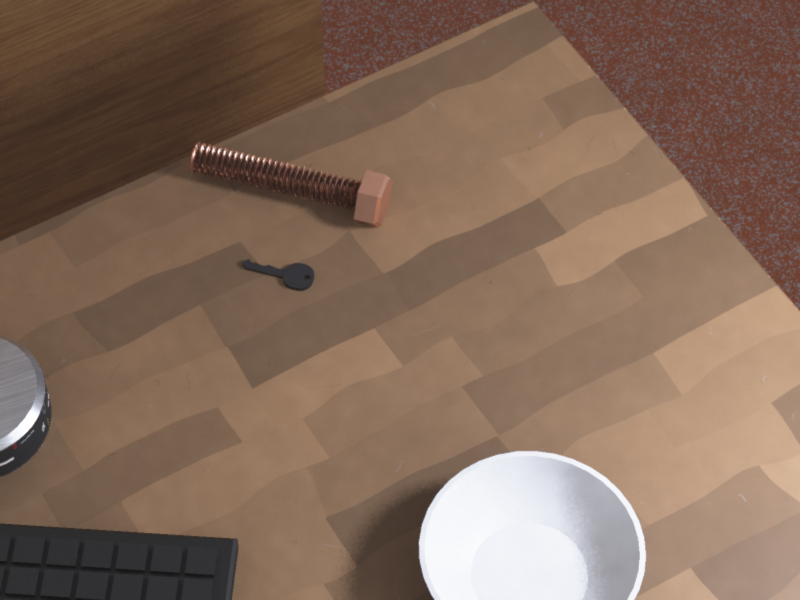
The bolt seen at 298,181 — depth in metres?
Judging by eye, the bolt seen at 298,181 is 1.26m from the camera.
What is the depth value of the key seen at 288,274 in metres?
Judging by eye, the key seen at 288,274 is 1.24m from the camera.
Checking: how far is the spot at pixel 342,141 from my camera right now in metres?
The range from the camera to the spot at pixel 342,141 is 1.31m.
Tell me whether the spot at pixel 450,66 is closer to the camera than the spot at pixel 645,528.
No
Next, the distance between the key seen at 288,274 and the spot at pixel 212,130. (in metres)
The key seen at 288,274 and the spot at pixel 212,130 sit about 0.62m from each other.
Report the depth value at the spot at pixel 412,346. (in metres)
The camera depth at the spot at pixel 412,346 is 1.22m.
